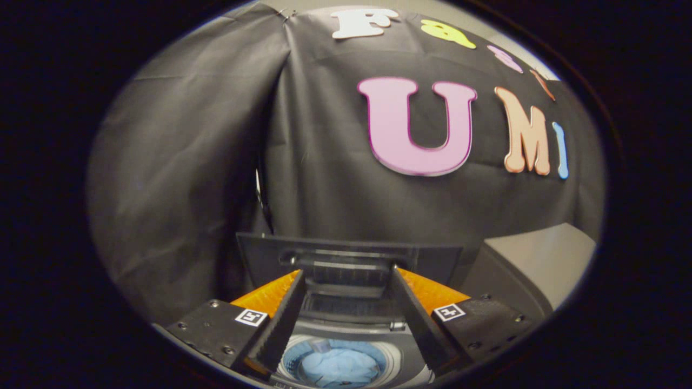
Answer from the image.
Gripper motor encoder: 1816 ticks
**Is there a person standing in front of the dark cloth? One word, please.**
No

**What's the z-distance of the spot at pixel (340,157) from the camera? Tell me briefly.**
Maybe 43.5 cm.

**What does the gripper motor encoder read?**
1816 ticks

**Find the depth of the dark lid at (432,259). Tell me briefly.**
Maybe 20.9 cm.

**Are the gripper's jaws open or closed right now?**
They are open.

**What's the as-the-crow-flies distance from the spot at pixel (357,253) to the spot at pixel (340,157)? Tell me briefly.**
Around 29.9 cm, point to point.

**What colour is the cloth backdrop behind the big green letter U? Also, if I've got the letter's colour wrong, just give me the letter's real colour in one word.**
Purple

